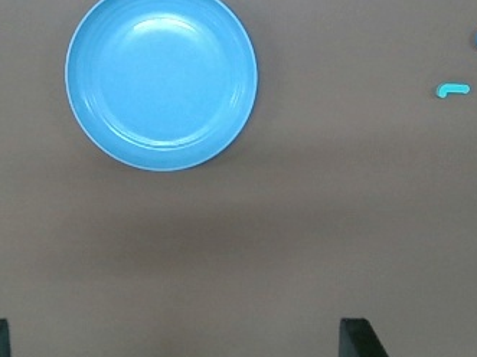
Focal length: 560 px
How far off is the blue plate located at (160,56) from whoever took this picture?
approx. 58.9 cm
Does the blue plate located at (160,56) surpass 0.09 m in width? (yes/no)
yes
